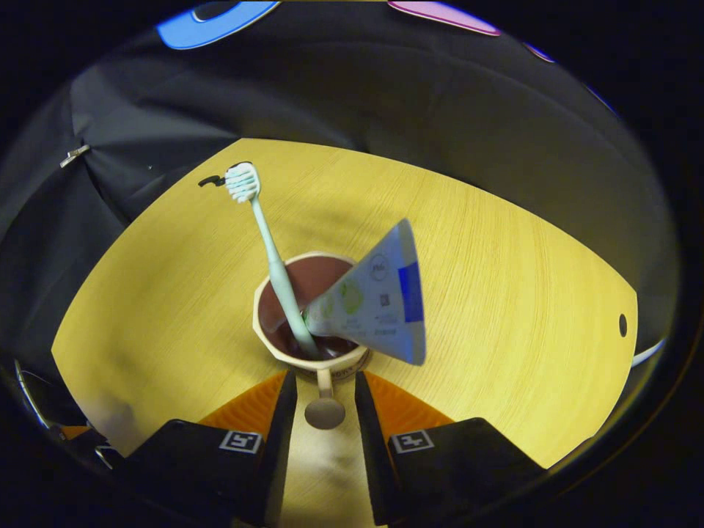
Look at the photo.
**Question:** Find the distance between point (232,188) and the camera.
a) 19.8 cm
b) 10.3 cm
**Answer:** b

**Question:** Which of point (325,268) and point (276,263) is at the greater distance from the camera?
a) point (276,263)
b) point (325,268)
**Answer:** b

**Question:** If you measured straight from point (314,149) to the toothbrush located at (275,262) with a ruler, what would you get?
a) 39.1 cm
b) 65.3 cm
c) 23.4 cm
**Answer:** a

**Question:** Depth to the toothbrush located at (275,262), please.
a) 7.6 cm
b) 22.9 cm
c) 4.4 cm
d) 13.2 cm
**Answer:** d

**Question:** depth of point (457,299)
a) 10.7 cm
b) 23.5 cm
c) 51.7 cm
**Answer:** b

**Question:** Point (335,268) is how far from the camera?
a) 4.0 cm
b) 8.0 cm
c) 16.0 cm
**Answer:** c

**Question:** How much distance separates the camera from point (314,149)?
a) 42.1 cm
b) 28.9 cm
**Answer:** a

**Question:** How far away from the viewer does point (460,122) sit?
a) 39.1 cm
b) 63.7 cm
c) 24.0 cm
**Answer:** c

